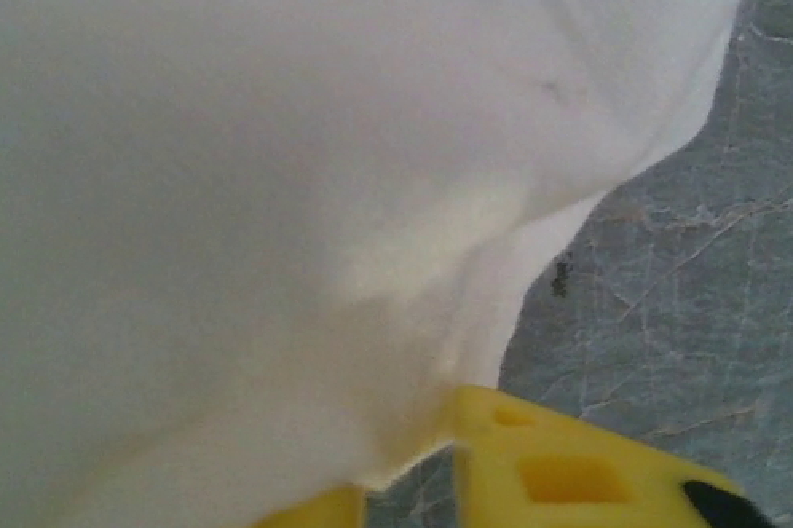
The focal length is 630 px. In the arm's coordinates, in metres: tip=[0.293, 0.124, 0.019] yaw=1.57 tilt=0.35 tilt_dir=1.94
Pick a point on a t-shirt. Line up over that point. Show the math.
T-shirt: at (291, 122)
Where the gripper would land: (412, 414)
Error right in the picture ≈ -0.016 m
Error up in the picture ≈ 0.046 m
Picture right, in the arm's axes = (cos(yaw), sin(yaw)) = (cos(1.57), sin(1.57)) = (0.001, 1.000)
Picture up, in the arm's axes = (-sin(yaw), cos(yaw)) = (-1.000, 0.001)
Move = error right × picture right + error up × picture up = -0.016 × (0.001, 1.000) + 0.046 × (-1.000, 0.001) = (-0.046, -0.016) m
New position = tip + move = (0.293, 0.124) + (-0.046, -0.016) = (0.247, 0.108) m
Distance to move = √((-0.046)² + (-0.016)²) = 0.049 m
Already lined up (within 0.02 m)? 0.049 ≥ 0.02, so no
